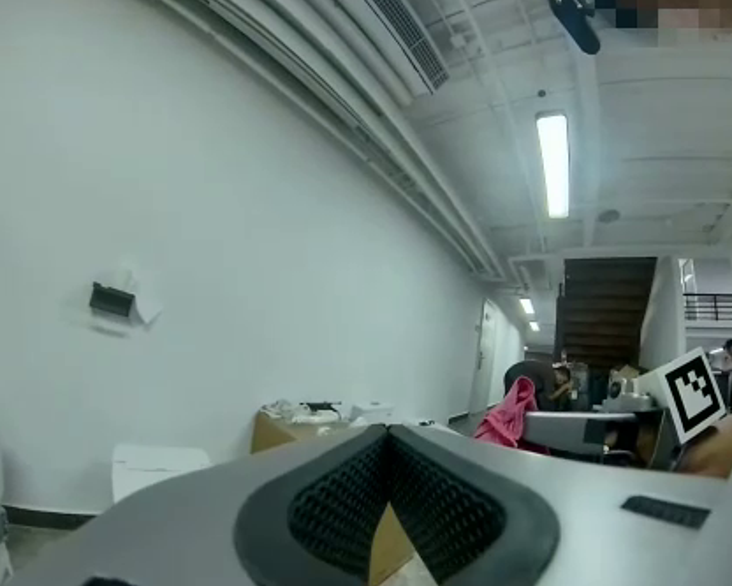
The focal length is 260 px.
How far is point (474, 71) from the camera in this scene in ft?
4.326

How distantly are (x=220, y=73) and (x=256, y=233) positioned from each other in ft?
2.988

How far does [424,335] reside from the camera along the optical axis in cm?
263.6

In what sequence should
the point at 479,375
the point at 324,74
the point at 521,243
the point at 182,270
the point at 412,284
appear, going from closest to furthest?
1. the point at 182,270
2. the point at 324,74
3. the point at 412,284
4. the point at 521,243
5. the point at 479,375

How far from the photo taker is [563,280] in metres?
3.168

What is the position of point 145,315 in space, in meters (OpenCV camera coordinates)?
(-0.908, 0.090, 0.931)

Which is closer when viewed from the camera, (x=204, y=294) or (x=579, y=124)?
(x=204, y=294)

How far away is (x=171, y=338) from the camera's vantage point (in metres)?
1.033

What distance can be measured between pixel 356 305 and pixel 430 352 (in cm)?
123.4

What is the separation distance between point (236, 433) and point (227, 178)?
1296 mm

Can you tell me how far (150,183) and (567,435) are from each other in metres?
1.460

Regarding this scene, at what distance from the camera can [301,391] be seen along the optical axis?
1.545 meters

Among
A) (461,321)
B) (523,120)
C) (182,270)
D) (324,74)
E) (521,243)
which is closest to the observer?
(182,270)

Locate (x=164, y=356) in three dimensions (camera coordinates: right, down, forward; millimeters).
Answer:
(-882, 271, 1006)

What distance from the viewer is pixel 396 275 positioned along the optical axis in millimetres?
2279

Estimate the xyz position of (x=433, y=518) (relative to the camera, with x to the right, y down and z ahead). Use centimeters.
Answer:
(2.2, 7.6, 7.2)

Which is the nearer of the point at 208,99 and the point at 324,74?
the point at 208,99

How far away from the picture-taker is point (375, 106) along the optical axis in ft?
4.846

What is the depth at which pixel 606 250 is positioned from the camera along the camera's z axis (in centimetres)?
240.8

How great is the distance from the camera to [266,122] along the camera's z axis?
4.401 feet

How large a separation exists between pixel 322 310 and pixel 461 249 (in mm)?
2032

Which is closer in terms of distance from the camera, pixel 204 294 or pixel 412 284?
pixel 204 294

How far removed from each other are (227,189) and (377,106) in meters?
0.993
